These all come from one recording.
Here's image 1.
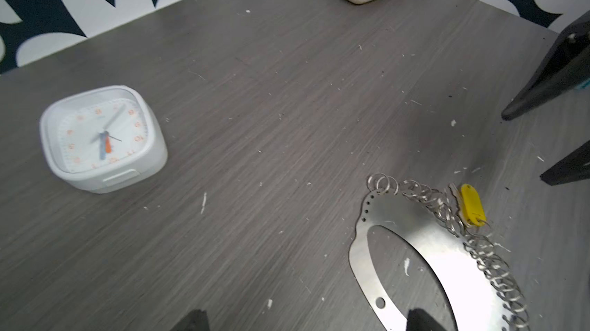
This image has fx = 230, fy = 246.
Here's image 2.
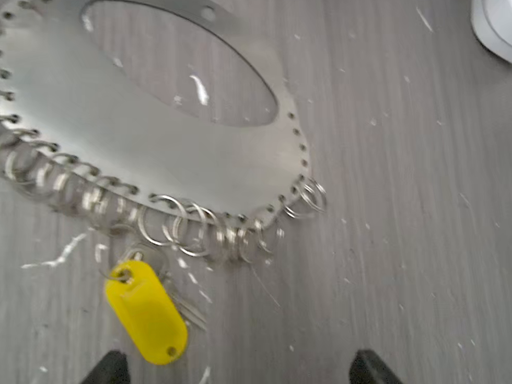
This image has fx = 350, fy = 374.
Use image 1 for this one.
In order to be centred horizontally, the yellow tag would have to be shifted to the left.
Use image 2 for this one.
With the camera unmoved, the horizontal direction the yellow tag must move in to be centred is right.
